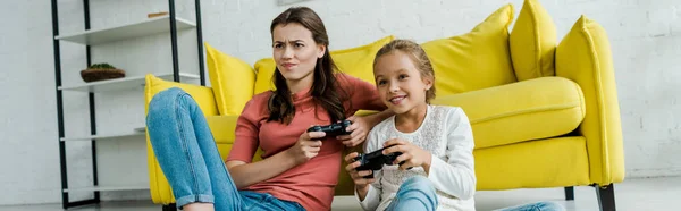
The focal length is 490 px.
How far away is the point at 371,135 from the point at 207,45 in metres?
1.20

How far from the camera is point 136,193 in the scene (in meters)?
3.07

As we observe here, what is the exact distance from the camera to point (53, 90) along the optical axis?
327 cm

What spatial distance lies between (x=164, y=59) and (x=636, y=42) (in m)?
2.60

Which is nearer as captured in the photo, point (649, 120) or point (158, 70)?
point (649, 120)

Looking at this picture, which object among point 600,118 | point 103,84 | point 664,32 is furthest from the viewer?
point 103,84

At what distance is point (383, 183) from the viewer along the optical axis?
1.11 m

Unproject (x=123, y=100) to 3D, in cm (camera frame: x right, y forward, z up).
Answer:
(-139, 315, 3)

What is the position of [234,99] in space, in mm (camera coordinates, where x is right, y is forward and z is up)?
(-445, 2068, 26)

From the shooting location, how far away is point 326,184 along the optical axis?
1198 mm

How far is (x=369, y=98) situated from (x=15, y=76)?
10.1 ft

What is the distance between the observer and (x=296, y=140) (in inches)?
47.7

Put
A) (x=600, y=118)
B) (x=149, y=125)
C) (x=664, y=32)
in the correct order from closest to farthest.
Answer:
1. (x=149, y=125)
2. (x=600, y=118)
3. (x=664, y=32)

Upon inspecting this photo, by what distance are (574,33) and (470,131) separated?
0.56 meters

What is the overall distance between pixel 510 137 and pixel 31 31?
10.7 ft

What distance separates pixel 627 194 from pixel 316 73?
1368 millimetres

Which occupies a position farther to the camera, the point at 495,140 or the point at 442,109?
the point at 495,140

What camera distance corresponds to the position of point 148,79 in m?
1.80

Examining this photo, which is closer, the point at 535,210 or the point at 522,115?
the point at 535,210

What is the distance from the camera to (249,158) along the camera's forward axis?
1.24m

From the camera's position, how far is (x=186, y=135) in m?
0.93

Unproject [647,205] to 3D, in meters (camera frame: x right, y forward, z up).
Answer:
(1.00, 1.61, -0.33)

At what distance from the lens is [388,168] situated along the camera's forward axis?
1102mm
